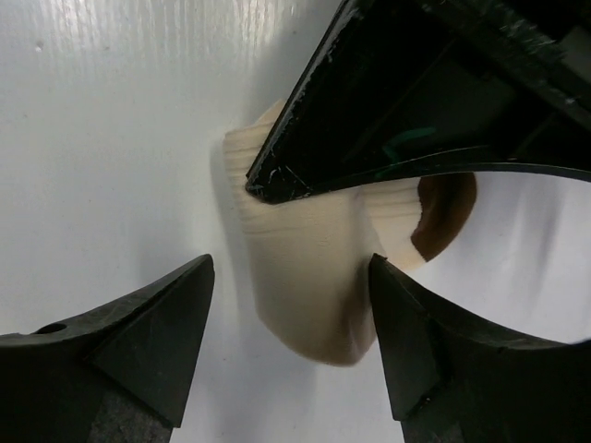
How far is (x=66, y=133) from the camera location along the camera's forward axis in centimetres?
13.8

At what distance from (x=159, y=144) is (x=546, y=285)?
0.822 feet

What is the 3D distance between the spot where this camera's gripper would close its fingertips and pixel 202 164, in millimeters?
57

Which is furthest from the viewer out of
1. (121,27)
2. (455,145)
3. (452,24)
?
(121,27)

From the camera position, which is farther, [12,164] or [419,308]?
[12,164]

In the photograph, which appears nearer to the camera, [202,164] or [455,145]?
[455,145]

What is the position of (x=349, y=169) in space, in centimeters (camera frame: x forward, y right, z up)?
(12.1, 1.5, 1.7)

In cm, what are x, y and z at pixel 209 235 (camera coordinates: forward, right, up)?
(16.5, -4.3, -0.7)

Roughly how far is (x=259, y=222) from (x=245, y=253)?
3.6 cm

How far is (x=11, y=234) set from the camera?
0.466 ft

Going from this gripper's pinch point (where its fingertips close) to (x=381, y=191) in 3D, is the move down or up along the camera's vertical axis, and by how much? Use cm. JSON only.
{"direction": "up", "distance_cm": 3.2}

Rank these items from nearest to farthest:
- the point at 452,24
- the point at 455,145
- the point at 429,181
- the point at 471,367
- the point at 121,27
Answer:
the point at 471,367, the point at 452,24, the point at 455,145, the point at 121,27, the point at 429,181

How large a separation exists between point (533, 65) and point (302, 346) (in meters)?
0.121

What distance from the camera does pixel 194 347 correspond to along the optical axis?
0.125 metres

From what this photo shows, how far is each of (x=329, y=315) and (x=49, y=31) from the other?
147 millimetres

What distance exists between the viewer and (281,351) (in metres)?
0.193

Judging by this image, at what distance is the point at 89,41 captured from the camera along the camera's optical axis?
13.3 centimetres

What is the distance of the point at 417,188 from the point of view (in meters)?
0.180

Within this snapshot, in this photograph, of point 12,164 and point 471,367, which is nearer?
point 471,367

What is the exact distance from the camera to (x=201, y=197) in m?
0.160

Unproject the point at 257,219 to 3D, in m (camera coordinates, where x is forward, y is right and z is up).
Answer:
(0.141, -0.018, 0.000)

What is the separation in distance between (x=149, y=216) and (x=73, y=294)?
0.154ft

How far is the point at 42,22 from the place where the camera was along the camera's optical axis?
127mm

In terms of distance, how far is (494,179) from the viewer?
0.204m

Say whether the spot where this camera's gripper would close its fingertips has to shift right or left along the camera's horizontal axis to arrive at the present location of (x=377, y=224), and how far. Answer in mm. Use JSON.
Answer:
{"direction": "right", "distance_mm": 42}

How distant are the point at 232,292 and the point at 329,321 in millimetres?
55

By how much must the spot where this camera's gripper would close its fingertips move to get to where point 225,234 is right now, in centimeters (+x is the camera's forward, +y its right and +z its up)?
(1.8, -3.0, 1.1)
